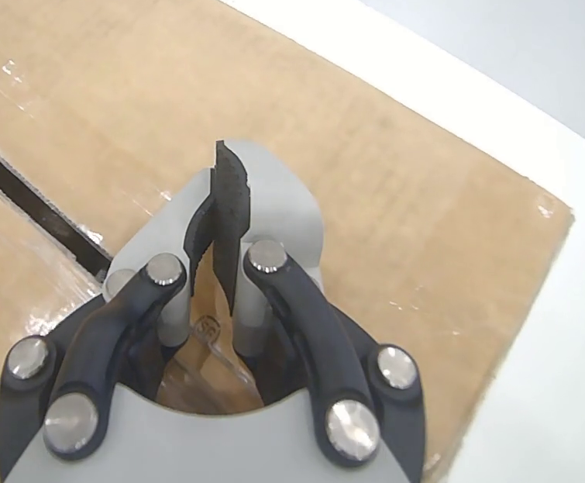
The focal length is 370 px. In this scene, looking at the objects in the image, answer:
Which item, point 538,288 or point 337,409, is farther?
point 538,288

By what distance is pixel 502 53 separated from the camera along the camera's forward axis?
3.912 ft

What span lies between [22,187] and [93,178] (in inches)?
1.09

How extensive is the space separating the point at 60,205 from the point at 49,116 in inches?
1.56

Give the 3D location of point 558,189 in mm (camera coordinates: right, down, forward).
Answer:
(223, -44, 345)

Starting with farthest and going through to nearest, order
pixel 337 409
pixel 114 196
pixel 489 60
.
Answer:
pixel 489 60
pixel 114 196
pixel 337 409

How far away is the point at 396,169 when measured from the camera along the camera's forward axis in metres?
0.141

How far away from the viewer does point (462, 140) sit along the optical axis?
0.148m

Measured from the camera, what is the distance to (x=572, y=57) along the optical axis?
1.232 meters

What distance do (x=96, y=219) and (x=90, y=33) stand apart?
88mm

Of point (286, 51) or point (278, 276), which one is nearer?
point (278, 276)

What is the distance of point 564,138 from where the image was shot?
1.182ft

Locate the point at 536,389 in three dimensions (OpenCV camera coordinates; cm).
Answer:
(16.8, 10.2, 30.2)

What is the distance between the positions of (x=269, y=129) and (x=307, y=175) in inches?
0.91

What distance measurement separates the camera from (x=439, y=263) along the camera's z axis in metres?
0.136

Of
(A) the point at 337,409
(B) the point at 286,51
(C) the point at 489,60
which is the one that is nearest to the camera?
(A) the point at 337,409

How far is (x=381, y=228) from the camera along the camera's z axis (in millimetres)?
136

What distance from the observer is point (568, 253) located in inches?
13.06

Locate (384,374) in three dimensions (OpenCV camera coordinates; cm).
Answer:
(1.6, 2.4, 7.8)

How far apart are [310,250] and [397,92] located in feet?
0.988

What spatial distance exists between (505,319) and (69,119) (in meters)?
0.171

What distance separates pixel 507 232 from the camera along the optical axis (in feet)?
0.466

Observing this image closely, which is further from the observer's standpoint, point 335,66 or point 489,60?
point 489,60
